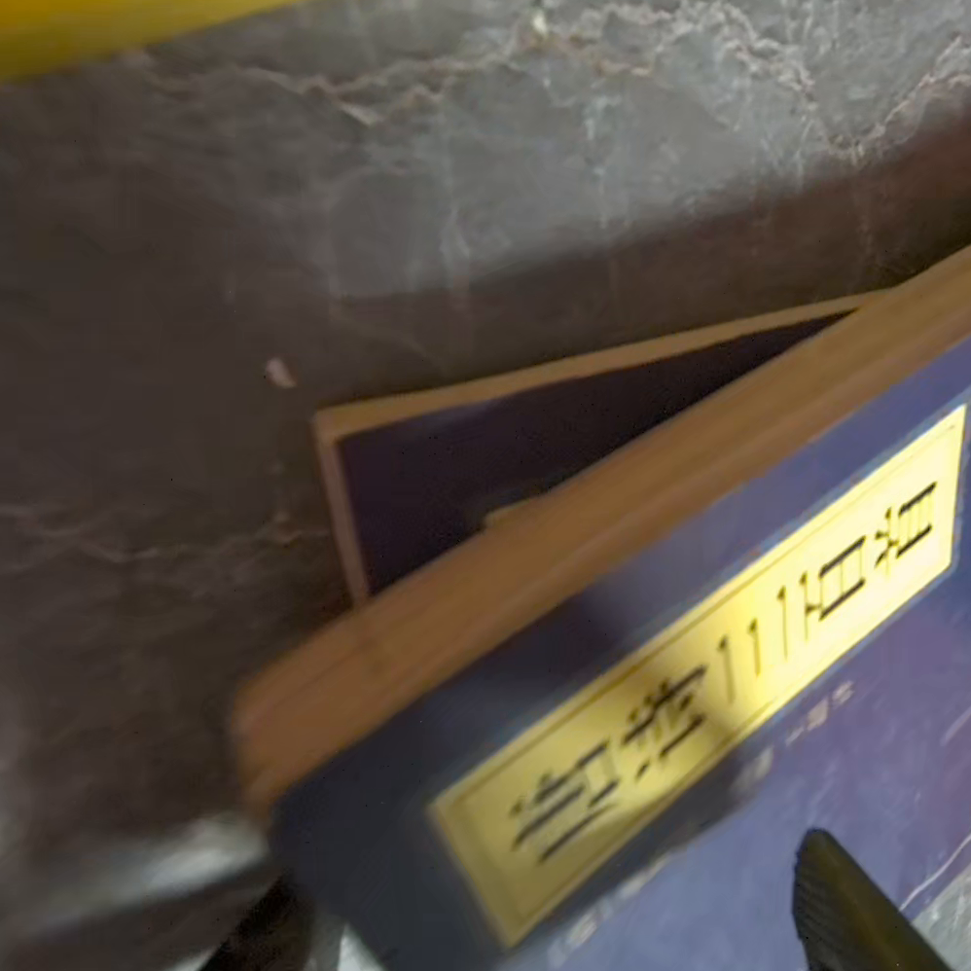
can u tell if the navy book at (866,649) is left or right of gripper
Right.
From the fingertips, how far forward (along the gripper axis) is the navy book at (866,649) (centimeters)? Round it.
2 cm.
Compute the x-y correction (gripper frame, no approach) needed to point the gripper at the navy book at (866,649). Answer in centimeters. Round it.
5 cm to the right; 2 cm up.
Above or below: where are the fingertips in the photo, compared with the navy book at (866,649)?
Below.
